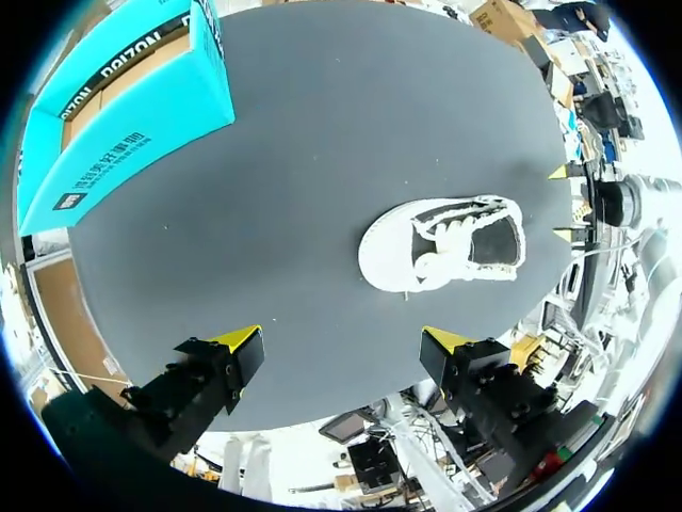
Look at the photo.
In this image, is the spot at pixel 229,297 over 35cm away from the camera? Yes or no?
no

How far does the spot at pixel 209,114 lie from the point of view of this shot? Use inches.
About 6.6in from the camera.

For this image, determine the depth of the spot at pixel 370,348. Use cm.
Close to 30.4cm.

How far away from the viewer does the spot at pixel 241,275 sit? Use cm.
I'd say 24.6cm.

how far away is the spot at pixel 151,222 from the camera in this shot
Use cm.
20.7cm, roughly.

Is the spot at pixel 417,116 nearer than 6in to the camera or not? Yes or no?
no

